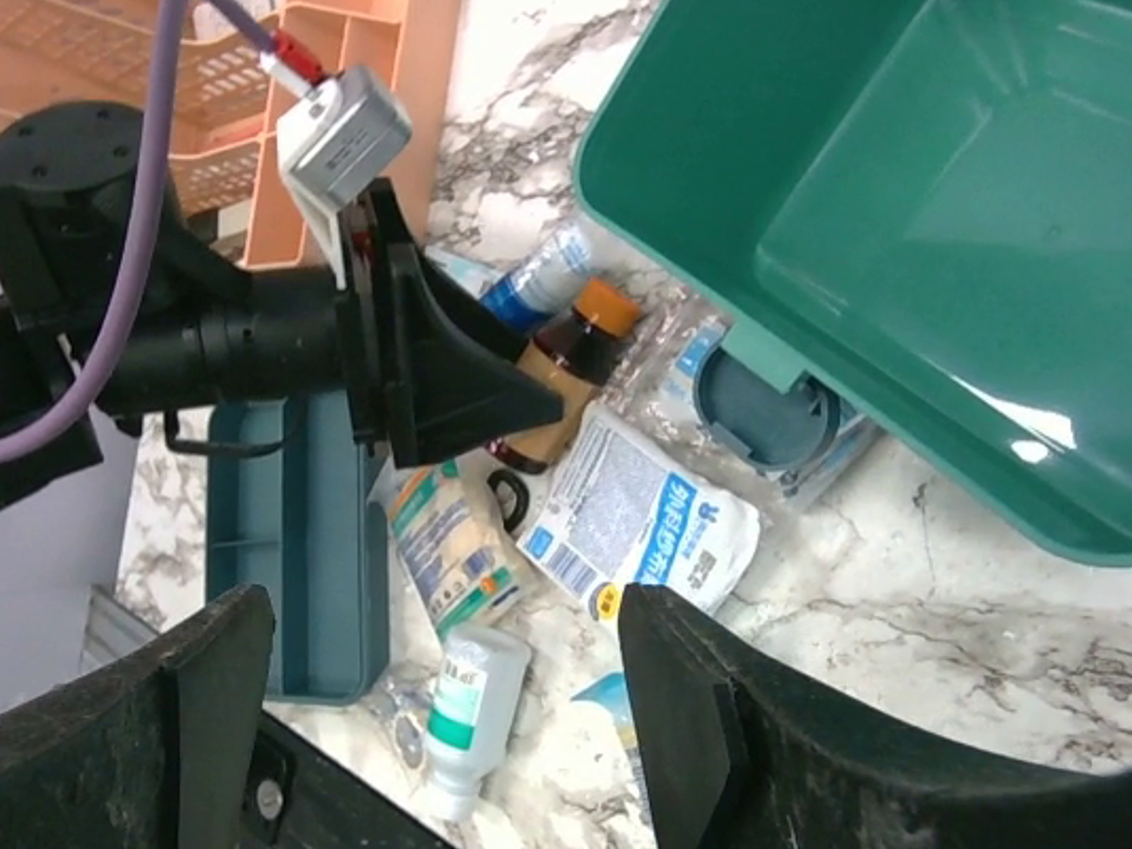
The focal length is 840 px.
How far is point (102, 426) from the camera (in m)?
0.82
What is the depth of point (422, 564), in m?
0.48
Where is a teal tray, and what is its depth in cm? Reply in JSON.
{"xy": [900, 172], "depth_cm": 33.4}
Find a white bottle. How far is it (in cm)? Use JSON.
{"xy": [487, 659], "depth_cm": 42.2}
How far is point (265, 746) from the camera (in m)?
0.61
